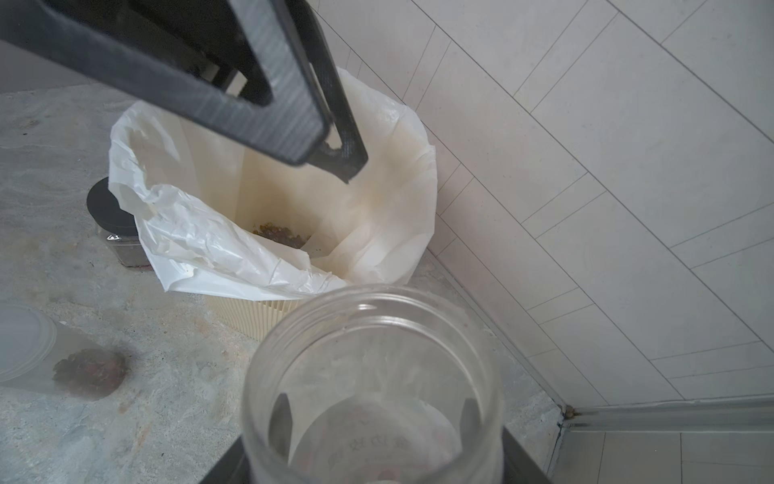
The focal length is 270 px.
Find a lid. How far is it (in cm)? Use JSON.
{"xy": [117, 220], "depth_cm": 34.3}
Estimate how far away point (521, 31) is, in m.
0.39
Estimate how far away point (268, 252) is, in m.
0.19
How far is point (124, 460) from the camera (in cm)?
32.5
